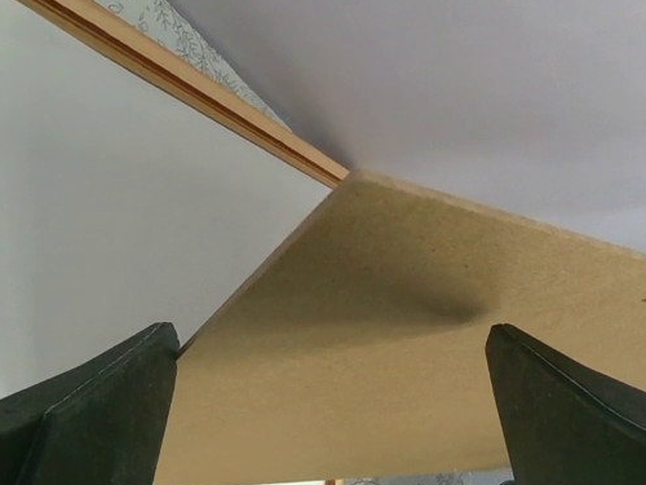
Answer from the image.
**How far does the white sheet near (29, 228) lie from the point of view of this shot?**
The depth is 30.9cm.

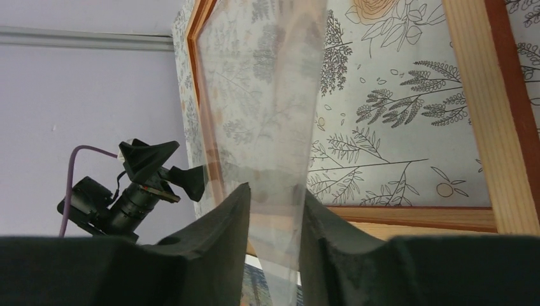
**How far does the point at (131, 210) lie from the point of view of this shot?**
The depth is 46.3cm.

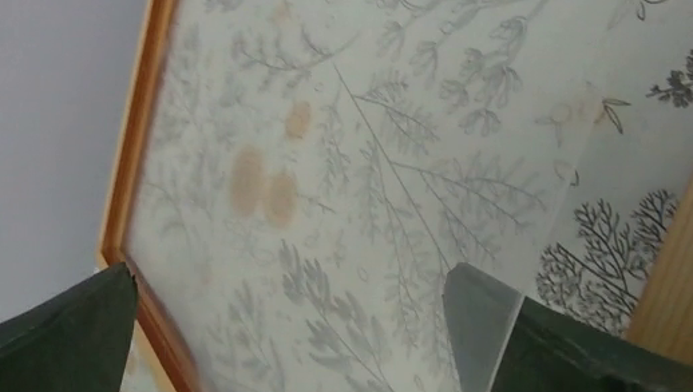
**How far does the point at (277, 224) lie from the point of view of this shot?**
The depth is 28.1cm.

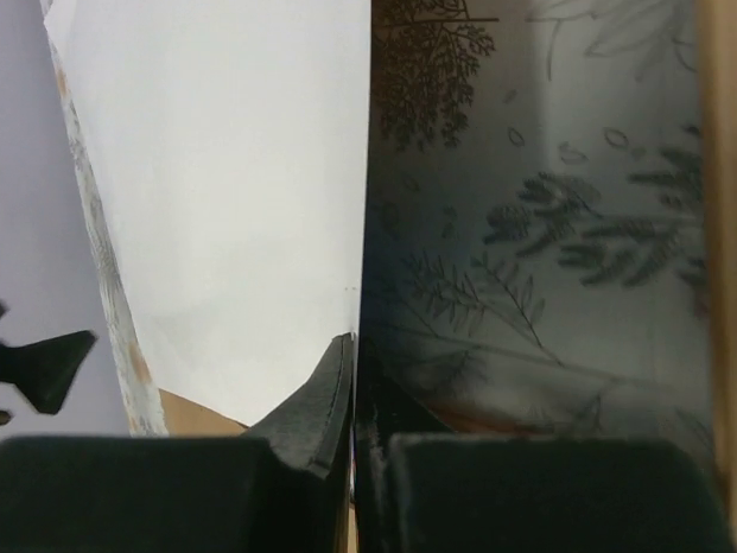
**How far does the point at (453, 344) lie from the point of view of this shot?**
The depth is 15.9cm.

